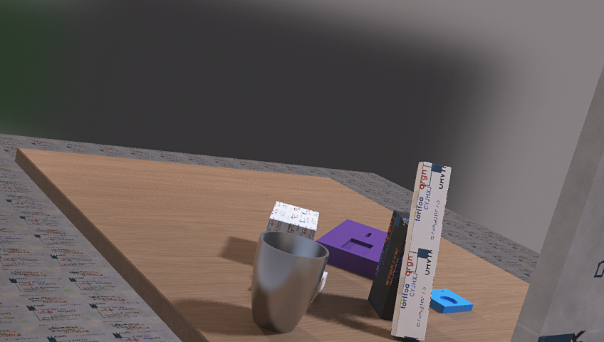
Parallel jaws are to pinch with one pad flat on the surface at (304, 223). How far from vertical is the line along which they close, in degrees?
1°
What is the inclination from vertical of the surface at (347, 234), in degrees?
90°
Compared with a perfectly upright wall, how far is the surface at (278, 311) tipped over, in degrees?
14°
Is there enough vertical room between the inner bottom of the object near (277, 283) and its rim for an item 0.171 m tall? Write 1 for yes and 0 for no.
0
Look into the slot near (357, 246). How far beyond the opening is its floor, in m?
0.007 m
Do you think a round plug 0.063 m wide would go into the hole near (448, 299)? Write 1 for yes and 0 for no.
0
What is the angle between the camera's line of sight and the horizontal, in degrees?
11°
